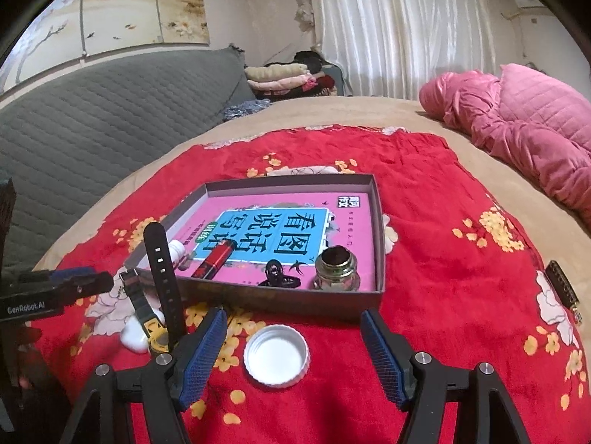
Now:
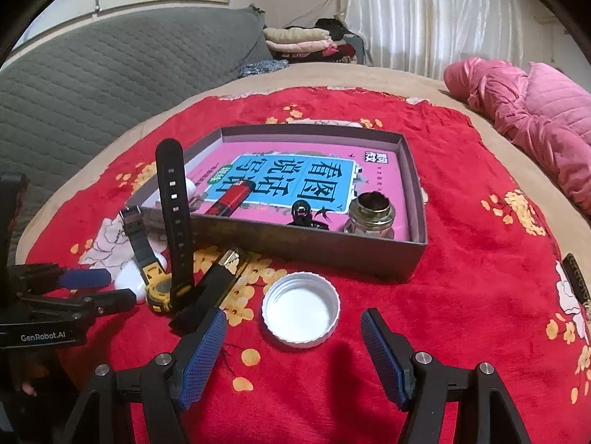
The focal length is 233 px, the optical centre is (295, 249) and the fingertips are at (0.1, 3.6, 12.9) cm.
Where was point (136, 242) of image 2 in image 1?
[136, 301]
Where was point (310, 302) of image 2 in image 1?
[285, 349]
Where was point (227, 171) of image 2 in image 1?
[212, 228]
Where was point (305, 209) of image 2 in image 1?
[277, 268]
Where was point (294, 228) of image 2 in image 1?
[267, 288]
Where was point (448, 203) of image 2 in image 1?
[418, 239]
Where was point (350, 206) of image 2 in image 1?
[317, 261]
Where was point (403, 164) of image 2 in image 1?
[373, 206]
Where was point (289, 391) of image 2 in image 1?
[270, 424]
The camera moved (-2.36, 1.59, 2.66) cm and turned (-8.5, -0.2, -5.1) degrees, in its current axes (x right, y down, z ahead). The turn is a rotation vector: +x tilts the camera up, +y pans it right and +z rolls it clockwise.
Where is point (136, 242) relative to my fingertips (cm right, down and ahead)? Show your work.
Same point in image 1: (136, 301)
Lens distortion: too large to triangulate
Estimated depth ≈ 17.7 cm
Right of the camera ≈ -14.5 cm
Down from the camera ≈ -0.7 cm
Offset = (right, down, depth) - fingertips = (-14.5, -0.7, 17.7) - (0.1, 3.6, 12.9) = (-14.6, -4.3, 4.8) cm
If I closed now, would that point be between the fingertips? no
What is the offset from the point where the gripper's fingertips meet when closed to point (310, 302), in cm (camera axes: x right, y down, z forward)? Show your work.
Same point in image 1: (285, 349)
Lens distortion: small
With the camera's turn undone = (285, 349) rotated by (8.5, 0.2, 5.1) degrees = (279, 309)
Disparity in x = 279 - 310 = -31 px
Pixels from centre = 279 - 295 = -16 px
Depth = (focal length * move right - pixels from centre * move ahead) / disparity = (233 * (-2.36) - (-16) * 2.66) / (-31) = (-549.88 - (-42.56)) / (-31) = -507.32 / (-31) = 16.4 cm
Right of the camera = (x - centre x) * depth / focal length = (310 - 295) * 16.4 / 233 = 1.1 cm
Down from the camera = (y - centre y) * depth / focal length = (302 - 249) * 16.4 / 233 = 3.7 cm
Offset = (right, down, depth) - fingertips = (1.1, 3.7, 16.4) - (0.1, 3.6, 12.9) = (1.0, 0.1, 3.5) cm
If I closed now, would that point be between the fingertips? no
